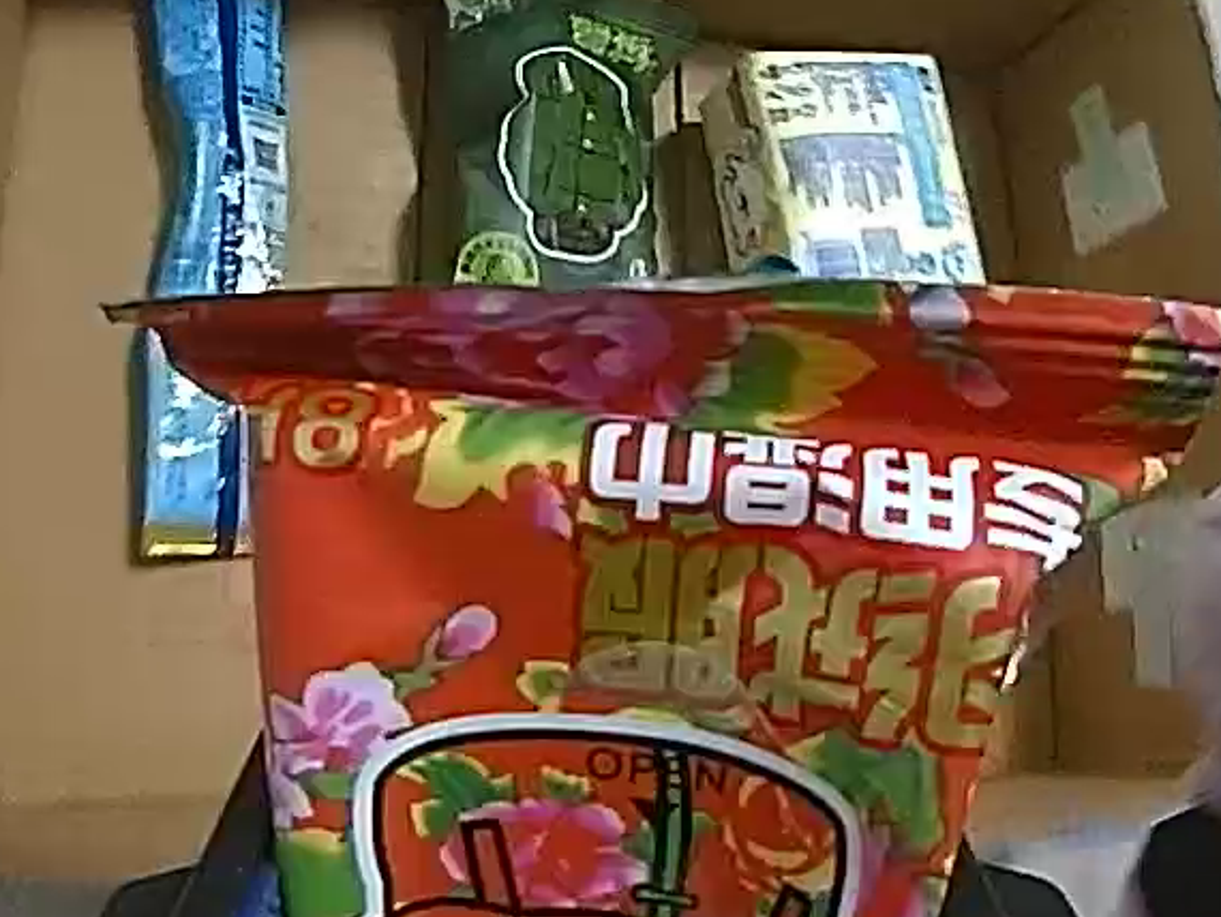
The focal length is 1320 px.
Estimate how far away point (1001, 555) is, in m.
0.085
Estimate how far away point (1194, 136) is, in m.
0.335
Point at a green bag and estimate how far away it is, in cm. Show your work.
Pixel: (549, 63)
Edge pixels: (436, 117), (652, 126)
Span in pixels = √((652 - 436)² + (126 - 117)²) = 216 px
True span ≈ 5.8 cm
Distance = focal length · true span / span in pixels = 1320 · 5.8 / 216 = 35.4 cm
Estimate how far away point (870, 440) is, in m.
0.089
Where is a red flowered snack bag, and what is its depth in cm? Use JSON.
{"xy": [645, 605], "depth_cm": 8.7}
